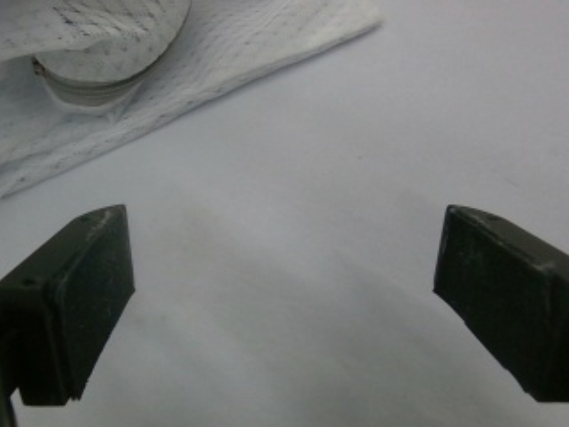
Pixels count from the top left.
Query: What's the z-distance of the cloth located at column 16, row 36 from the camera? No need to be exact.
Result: Roughly 12 centimetres from the viewpoint.
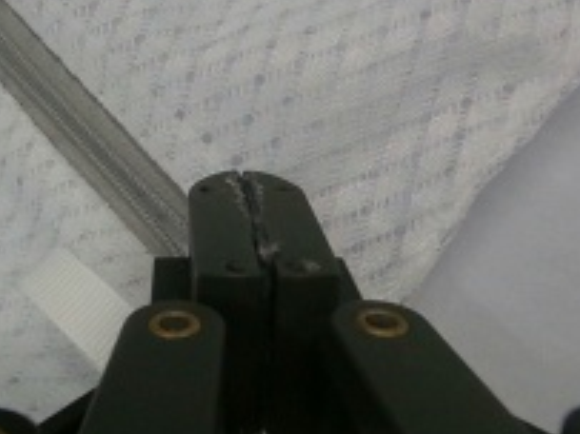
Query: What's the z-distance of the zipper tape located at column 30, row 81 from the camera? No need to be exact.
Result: Roughly 13 centimetres from the viewpoint.
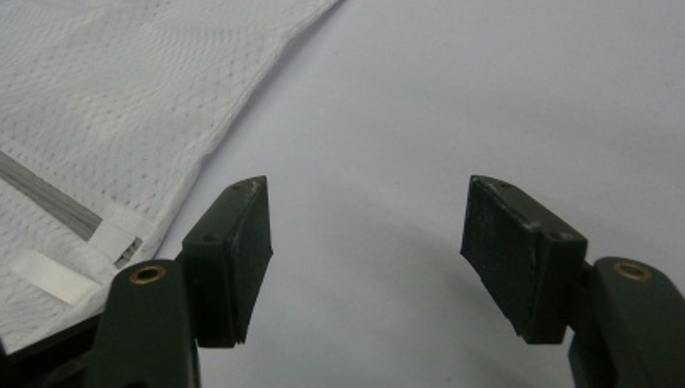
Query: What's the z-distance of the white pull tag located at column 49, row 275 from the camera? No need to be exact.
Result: Roughly 16 centimetres from the viewpoint.
